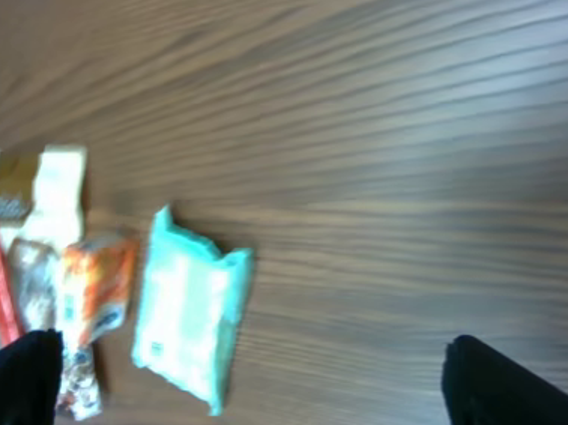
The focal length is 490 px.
How much further along its pointing direction must the tool tip go to reach the level of the packet at [194, 278] (m)? No need to be exact. Tell me briefly.
Looks like 0.19 metres.
State the lateral offset of the packet at [194, 278] with respect to the gripper tips. Give it in m. No need to be exact. Tell me briefly.
Estimate: 0.04 metres left.
